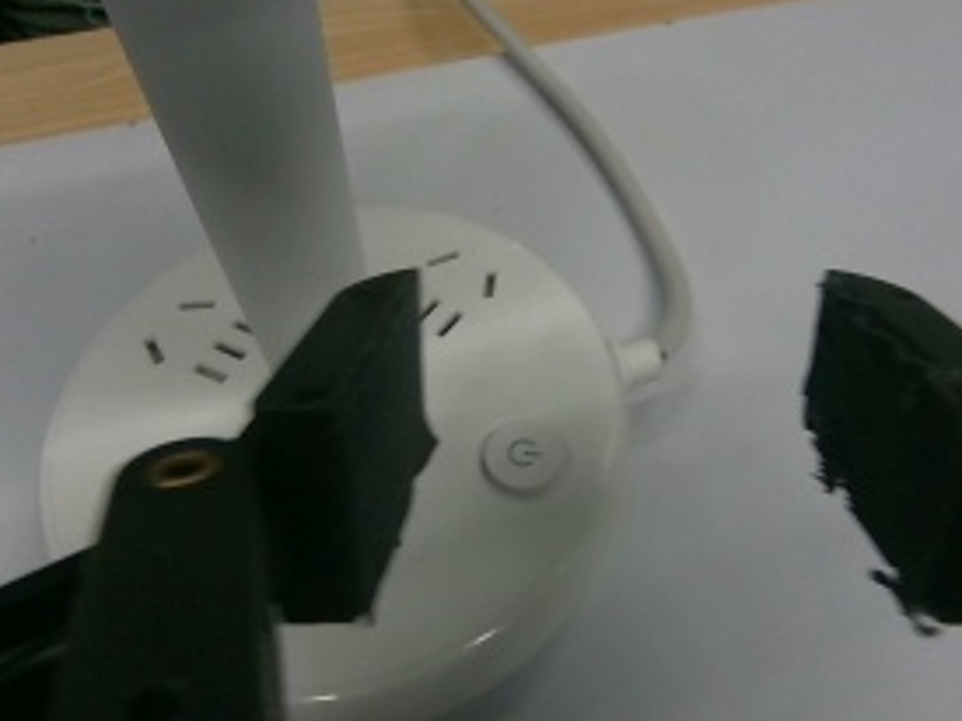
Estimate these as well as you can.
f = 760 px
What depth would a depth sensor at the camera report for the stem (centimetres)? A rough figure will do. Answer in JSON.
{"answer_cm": 9}
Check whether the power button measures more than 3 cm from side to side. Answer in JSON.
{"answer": false}
